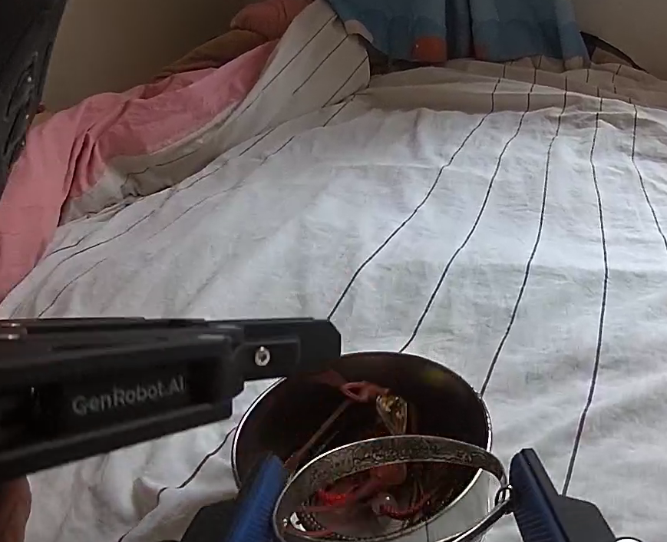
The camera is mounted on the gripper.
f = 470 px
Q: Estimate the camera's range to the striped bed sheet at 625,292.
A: Its depth is about 26.4 centimeters.
